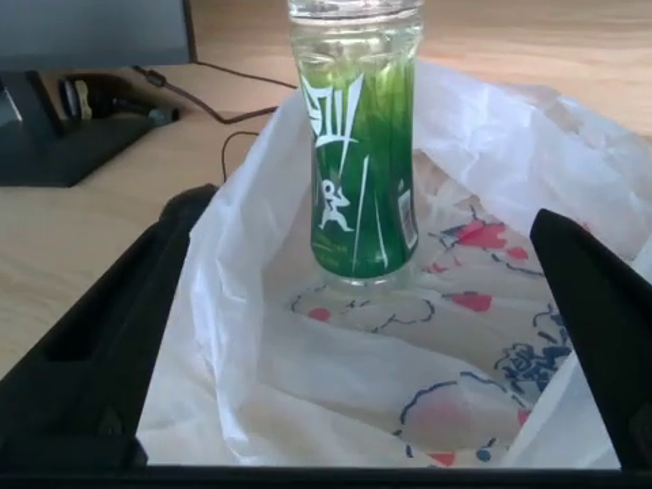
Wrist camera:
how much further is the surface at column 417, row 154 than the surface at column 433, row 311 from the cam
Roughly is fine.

10 cm.

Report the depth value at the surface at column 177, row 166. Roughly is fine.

Somewhere near 49 cm.

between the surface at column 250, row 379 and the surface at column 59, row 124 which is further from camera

The surface at column 59, row 124 is more distant.

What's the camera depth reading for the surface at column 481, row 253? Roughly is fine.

Approximately 32 cm.

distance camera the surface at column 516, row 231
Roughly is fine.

Close to 33 cm.

